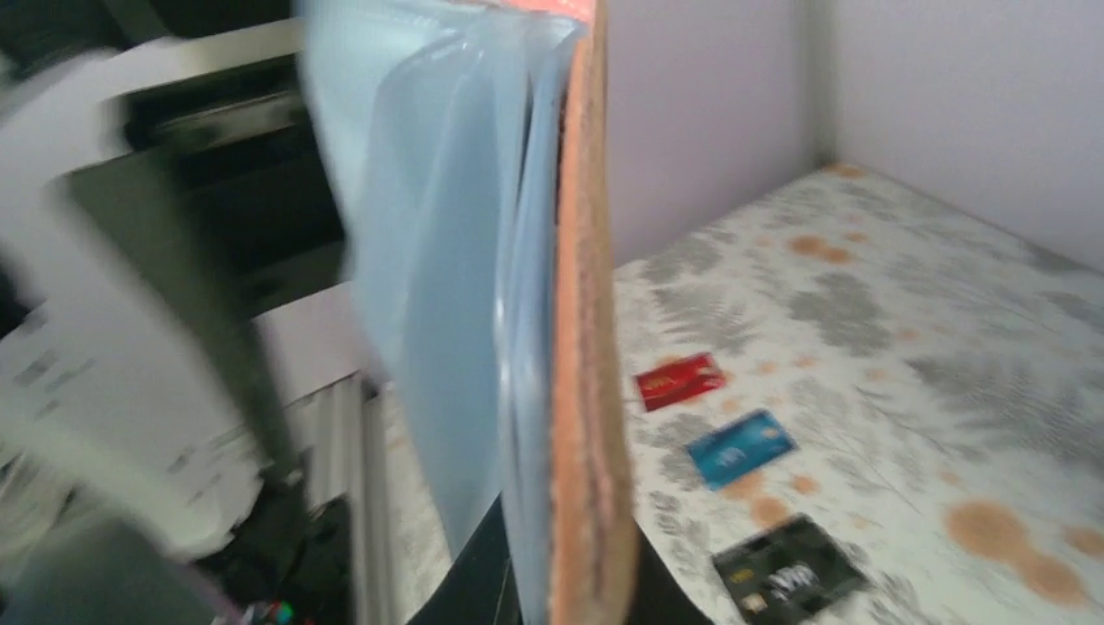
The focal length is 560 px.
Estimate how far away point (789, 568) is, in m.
0.413
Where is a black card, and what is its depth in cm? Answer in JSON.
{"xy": [788, 572], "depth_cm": 41.1}
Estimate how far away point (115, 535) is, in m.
0.689
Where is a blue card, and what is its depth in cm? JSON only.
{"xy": [729, 452], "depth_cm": 50.1}
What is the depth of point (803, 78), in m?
0.729
